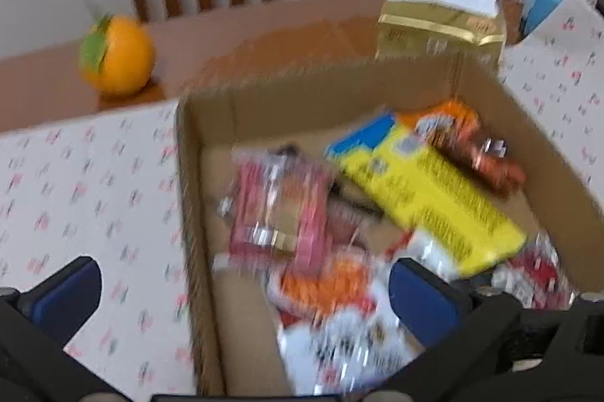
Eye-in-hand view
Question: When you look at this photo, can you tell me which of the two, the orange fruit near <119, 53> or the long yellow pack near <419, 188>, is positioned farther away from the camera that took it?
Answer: orange fruit

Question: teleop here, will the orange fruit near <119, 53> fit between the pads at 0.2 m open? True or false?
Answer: true

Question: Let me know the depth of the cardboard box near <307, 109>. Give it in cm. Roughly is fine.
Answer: 40

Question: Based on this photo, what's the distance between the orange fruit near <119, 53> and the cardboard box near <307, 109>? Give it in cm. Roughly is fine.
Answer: 20

